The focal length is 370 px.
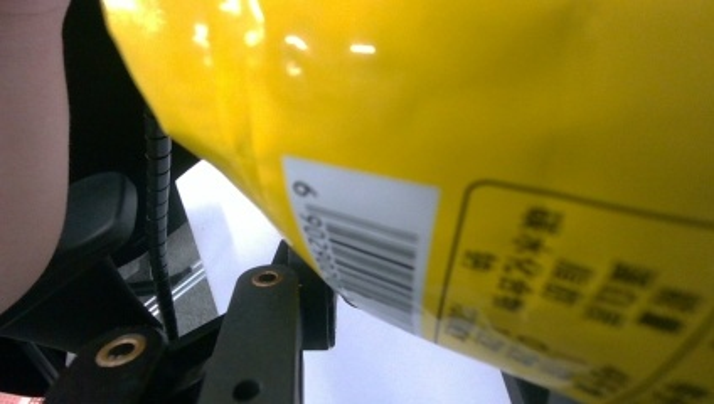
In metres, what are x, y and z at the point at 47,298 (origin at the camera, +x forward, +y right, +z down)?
(0.269, -0.229, 0.072)

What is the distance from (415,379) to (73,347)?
0.303 metres

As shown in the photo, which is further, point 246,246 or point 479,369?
point 246,246

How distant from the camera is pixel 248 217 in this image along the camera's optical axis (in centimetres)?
32.0

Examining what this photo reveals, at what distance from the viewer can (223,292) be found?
28.3cm

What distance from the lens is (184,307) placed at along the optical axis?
1.222m

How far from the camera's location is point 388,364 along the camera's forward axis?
0.203m

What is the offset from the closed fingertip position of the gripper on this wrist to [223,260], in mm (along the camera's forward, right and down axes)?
(191, -119, 42)

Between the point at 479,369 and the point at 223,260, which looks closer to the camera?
the point at 479,369

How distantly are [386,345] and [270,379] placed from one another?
0.158m

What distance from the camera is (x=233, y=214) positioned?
33.1 cm

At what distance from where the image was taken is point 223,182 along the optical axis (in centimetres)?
36.5

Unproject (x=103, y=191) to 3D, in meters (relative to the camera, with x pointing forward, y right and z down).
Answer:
(0.284, -0.197, -0.008)

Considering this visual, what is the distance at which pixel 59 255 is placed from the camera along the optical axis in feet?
0.816

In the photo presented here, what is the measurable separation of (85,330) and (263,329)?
1.067 ft

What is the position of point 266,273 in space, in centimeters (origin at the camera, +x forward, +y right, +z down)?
(9.0, -2.2, 1.8)

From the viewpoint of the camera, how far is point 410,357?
0.655ft

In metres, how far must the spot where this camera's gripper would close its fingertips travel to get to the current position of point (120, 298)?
0.301

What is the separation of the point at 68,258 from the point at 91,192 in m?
0.060

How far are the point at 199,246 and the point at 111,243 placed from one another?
78 mm

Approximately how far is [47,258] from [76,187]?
3.33 inches

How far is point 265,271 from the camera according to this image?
9.1 centimetres

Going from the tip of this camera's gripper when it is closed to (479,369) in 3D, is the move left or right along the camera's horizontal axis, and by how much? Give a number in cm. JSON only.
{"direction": "right", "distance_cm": 5.3}
